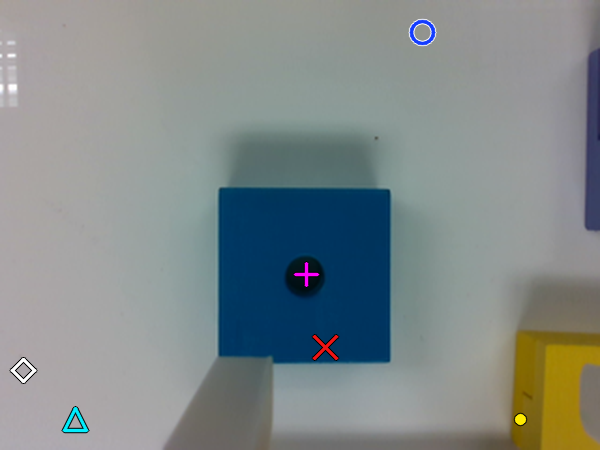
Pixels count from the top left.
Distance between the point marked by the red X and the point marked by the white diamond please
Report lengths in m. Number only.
0.131
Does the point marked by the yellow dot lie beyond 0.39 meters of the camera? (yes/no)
No.
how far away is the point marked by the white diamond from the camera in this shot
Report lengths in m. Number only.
0.246
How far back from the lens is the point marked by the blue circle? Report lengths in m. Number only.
0.250
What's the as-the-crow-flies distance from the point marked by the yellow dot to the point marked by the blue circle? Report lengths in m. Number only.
0.169
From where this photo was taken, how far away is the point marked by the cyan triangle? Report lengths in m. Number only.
0.247
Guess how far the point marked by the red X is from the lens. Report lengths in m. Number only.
0.220
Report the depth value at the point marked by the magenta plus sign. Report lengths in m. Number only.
0.229
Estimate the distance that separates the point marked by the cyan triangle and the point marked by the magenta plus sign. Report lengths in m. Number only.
0.118
